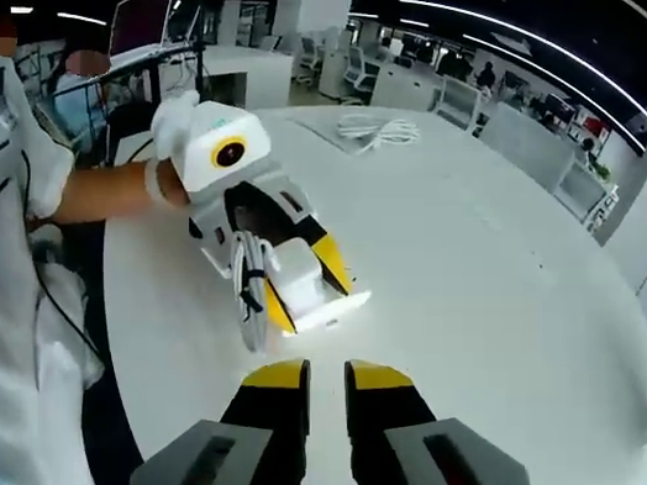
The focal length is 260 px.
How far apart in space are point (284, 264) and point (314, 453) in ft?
0.49

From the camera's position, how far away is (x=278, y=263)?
0.606 ft

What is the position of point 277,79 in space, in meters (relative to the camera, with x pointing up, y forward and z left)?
(1.364, 1.856, 0.390)

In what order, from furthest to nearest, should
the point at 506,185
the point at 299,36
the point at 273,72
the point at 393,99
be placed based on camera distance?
the point at 299,36, the point at 393,99, the point at 273,72, the point at 506,185

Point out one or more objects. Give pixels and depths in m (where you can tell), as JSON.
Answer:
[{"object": "charger", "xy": [317, 304], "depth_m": 0.211}, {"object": "monitor", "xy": [161, 11]}, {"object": "coiled white cord", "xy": [377, 128]}]

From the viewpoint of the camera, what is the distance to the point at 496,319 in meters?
0.26

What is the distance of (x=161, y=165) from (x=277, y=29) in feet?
16.36

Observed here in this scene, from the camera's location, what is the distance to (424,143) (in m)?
0.64

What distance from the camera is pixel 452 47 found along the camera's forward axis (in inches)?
135.00

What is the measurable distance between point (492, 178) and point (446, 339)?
0.55m

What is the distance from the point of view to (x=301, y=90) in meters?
3.54

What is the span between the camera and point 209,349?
0.20 metres

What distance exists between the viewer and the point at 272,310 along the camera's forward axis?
0.18 metres

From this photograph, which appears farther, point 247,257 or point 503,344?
point 503,344

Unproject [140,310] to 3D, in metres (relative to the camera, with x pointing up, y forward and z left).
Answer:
(-0.065, 0.204, 0.180)

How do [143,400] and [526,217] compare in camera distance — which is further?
[526,217]

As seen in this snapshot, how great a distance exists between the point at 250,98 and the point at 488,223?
2.05 m

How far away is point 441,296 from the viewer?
27.7cm
